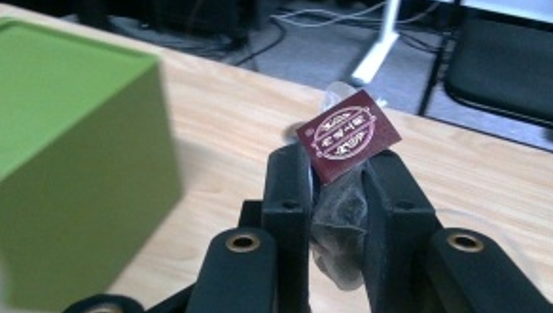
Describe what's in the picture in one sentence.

A black gripper holds a small clear crinkled packet with a dark red label above a light wood table, with a green box on the left and a black chair in the background.

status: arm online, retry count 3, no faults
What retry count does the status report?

3 retries

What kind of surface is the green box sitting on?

It's on a light wood-grain tabletop.

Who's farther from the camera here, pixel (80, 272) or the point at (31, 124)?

pixel (80, 272)

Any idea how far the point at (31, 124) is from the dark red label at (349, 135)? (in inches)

7.4in

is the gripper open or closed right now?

Closed on a small packet

